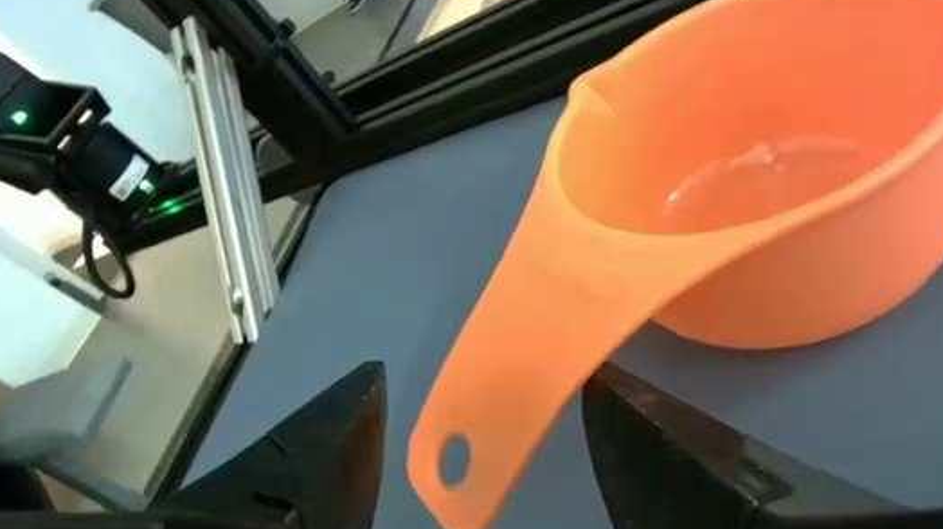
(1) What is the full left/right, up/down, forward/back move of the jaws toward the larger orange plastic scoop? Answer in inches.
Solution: It's 3.6 inches right, 1.6 inches up and 2.3 inches forward.
